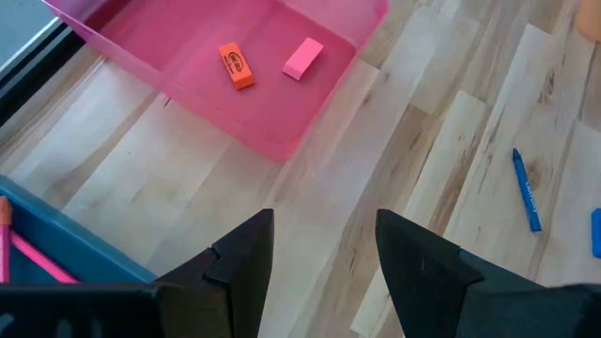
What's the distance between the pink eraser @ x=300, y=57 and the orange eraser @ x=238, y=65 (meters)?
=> 0.067 meters
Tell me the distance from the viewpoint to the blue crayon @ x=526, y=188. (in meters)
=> 0.314 meters
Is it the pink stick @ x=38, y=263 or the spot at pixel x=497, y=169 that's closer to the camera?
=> the pink stick @ x=38, y=263
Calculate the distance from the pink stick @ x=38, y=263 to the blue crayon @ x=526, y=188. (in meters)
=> 0.456 meters
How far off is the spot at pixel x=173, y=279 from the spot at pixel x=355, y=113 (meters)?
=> 0.287 meters
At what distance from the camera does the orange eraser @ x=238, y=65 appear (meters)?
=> 0.314 meters
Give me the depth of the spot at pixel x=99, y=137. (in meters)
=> 0.285 meters
